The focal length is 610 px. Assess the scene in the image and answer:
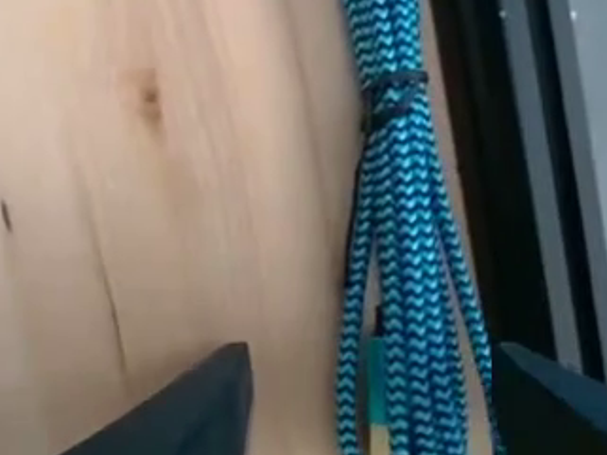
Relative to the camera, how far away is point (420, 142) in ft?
0.368

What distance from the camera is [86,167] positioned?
0.340 feet

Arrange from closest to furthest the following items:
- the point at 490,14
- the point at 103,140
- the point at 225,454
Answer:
the point at 225,454
the point at 103,140
the point at 490,14

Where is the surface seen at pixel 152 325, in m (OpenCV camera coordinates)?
(-0.026, 0.017, 0.106)

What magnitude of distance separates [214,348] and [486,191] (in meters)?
0.067

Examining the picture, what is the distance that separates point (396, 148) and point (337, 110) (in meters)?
0.020

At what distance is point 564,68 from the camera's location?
0.434 ft

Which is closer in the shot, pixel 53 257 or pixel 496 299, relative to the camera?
pixel 53 257

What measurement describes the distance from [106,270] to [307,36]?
6.0 centimetres

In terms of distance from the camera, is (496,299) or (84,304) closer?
(84,304)

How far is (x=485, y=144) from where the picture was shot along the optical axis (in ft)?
0.437

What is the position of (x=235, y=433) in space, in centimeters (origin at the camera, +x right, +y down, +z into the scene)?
(-1.0, 3.0, 8.9)

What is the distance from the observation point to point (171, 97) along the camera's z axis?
11.1cm

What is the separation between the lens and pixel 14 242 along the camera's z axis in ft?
0.321

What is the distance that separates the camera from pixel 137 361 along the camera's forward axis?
0.104 metres

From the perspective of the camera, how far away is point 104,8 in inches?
4.24

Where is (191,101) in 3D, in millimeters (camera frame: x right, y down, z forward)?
(-20, -23, 113)

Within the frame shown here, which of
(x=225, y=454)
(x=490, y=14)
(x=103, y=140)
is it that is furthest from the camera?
(x=490, y=14)

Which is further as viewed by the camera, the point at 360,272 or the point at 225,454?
the point at 360,272

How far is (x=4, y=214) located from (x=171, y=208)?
26 mm

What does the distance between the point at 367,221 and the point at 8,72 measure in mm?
65

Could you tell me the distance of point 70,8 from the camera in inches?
4.14

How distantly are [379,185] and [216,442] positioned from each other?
2.19 inches
